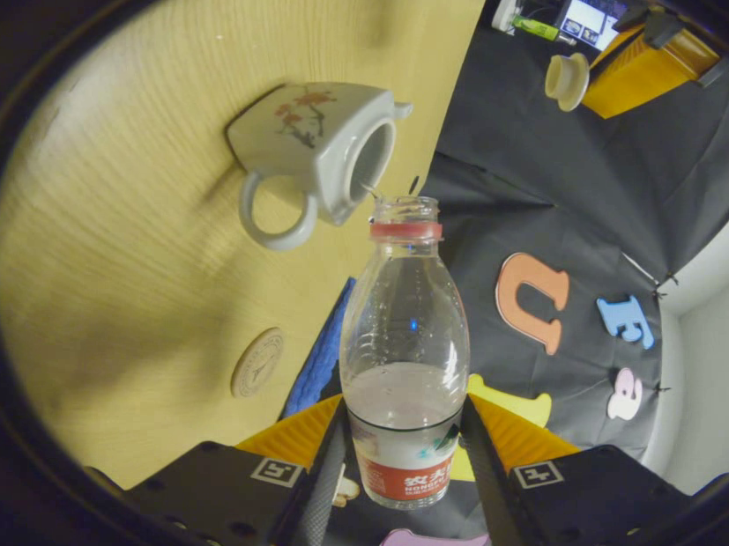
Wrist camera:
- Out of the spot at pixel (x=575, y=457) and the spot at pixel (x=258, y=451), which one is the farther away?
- the spot at pixel (x=258, y=451)
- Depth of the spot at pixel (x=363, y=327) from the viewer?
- 11.7 centimetres
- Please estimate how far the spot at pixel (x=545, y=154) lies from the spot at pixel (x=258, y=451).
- 107.8 centimetres
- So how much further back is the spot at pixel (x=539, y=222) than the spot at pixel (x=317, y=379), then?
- 32.1 centimetres
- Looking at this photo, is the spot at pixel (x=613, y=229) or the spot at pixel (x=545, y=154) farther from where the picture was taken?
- the spot at pixel (x=613, y=229)
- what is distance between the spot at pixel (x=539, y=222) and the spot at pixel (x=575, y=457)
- 114.9 centimetres
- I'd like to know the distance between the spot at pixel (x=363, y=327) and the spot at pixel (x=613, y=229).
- 134.1 centimetres
